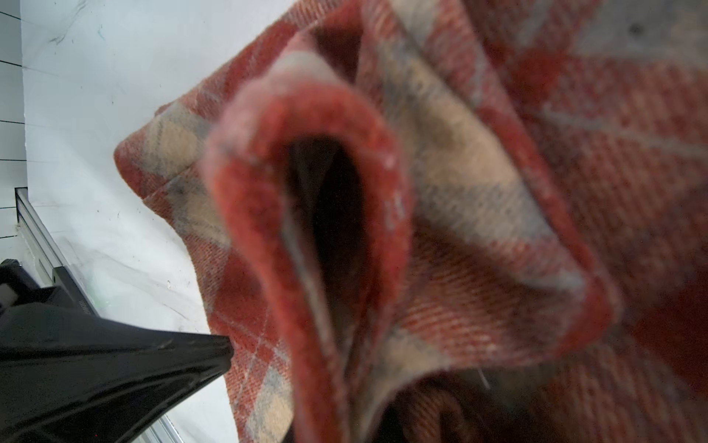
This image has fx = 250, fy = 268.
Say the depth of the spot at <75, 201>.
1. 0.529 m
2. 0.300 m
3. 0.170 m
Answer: 2.
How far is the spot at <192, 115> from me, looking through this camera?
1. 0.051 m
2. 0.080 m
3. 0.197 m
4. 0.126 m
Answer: 4.
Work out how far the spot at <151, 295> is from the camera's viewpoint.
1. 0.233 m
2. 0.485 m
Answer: 1.
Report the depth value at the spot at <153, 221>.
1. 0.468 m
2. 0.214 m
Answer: 2.
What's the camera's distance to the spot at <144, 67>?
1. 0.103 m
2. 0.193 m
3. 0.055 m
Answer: 2.
